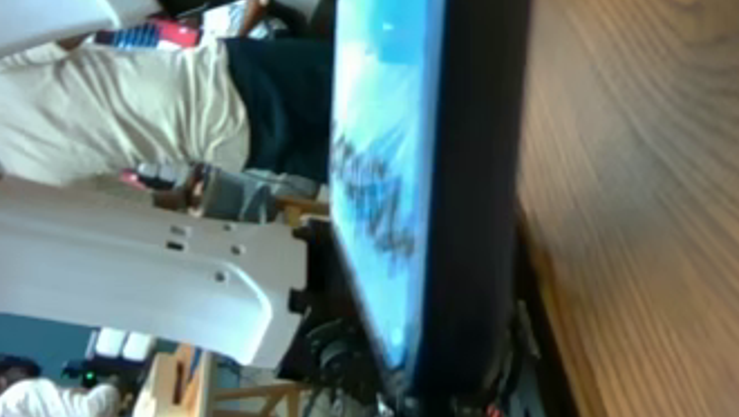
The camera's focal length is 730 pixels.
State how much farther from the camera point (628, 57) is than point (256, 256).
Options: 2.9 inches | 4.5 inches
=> 2.9 inches
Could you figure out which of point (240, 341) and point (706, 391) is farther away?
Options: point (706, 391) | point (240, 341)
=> point (240, 341)
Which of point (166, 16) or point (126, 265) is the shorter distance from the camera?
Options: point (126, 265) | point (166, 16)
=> point (166, 16)
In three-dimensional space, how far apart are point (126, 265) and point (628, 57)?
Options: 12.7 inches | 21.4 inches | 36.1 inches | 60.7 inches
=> 12.7 inches
